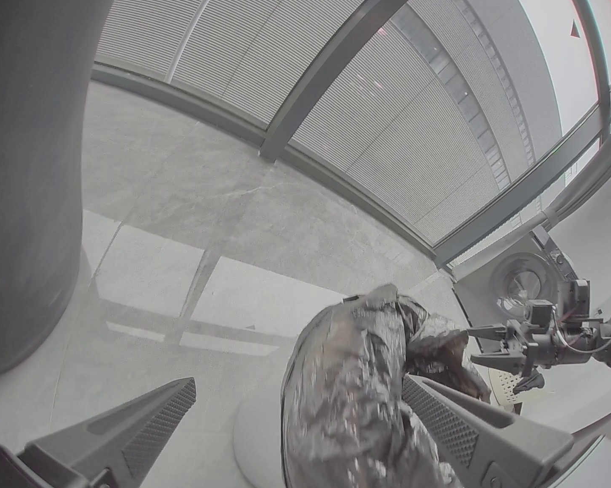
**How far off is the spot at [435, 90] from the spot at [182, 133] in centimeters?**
Approx. 100.5cm

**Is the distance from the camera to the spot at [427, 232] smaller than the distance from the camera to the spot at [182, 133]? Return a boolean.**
False

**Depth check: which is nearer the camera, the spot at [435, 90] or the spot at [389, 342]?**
The spot at [389, 342]

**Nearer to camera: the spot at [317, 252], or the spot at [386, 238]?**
The spot at [317, 252]

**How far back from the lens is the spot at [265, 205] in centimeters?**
Approx. 61.6cm

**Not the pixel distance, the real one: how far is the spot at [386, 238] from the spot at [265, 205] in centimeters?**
Approx. 73.8cm

